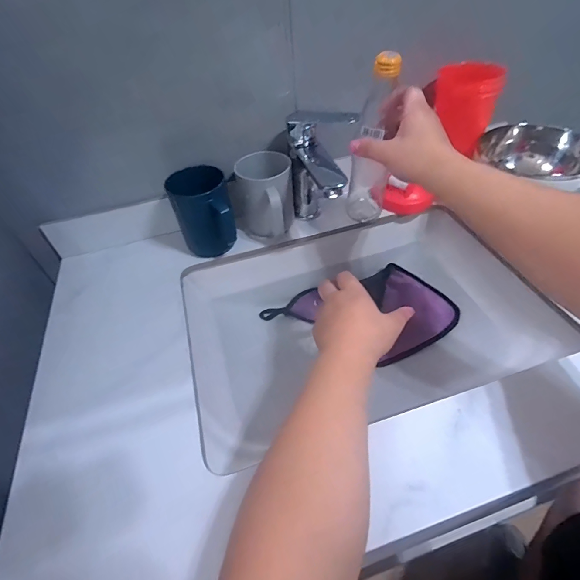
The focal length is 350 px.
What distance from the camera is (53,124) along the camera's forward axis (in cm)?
47.9

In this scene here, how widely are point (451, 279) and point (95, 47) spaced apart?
0.616 m

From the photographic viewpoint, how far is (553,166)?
521 millimetres

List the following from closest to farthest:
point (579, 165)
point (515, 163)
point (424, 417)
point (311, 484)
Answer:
point (311, 484) < point (424, 417) < point (579, 165) < point (515, 163)

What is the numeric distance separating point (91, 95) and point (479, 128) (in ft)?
1.837

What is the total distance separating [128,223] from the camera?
58.1 centimetres

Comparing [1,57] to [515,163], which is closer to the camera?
[1,57]

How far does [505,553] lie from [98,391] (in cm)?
98.9

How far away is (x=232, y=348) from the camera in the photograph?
20.61 inches

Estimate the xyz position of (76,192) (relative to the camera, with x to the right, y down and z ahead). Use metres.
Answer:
(-0.320, -0.147, 0.524)

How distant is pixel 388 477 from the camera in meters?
0.315

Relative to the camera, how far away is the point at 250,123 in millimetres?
548

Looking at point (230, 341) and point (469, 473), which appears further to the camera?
point (230, 341)

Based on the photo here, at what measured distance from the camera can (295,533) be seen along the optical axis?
23.2 centimetres

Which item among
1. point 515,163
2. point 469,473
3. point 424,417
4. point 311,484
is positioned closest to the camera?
point 311,484

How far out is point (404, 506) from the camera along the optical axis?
299 millimetres

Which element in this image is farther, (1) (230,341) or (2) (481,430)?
(1) (230,341)

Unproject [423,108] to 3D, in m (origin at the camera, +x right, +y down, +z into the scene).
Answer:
(0.152, -0.207, 0.398)

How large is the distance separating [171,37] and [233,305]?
0.392 meters

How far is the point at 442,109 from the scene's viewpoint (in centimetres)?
51.9

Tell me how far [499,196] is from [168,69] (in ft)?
1.541

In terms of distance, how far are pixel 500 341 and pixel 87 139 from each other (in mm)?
654

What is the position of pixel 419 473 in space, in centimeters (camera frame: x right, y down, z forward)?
(11.8, 16.7, 31.9)
